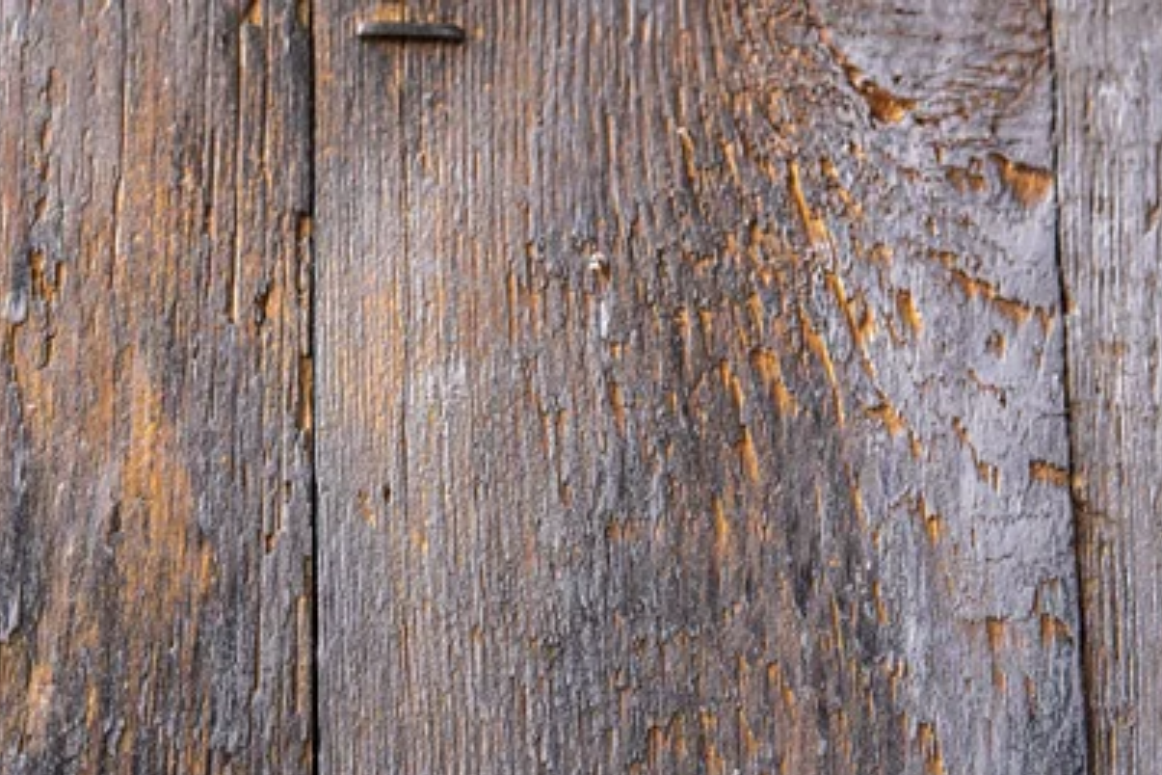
How long is the metal nail at [411, 30] physically? (in cm) Number only. Answer: 1.6
Please tell me the depth of the metal nail at [411, 30] as seen from the camera. (in cm) Number only. Answer: 29.0
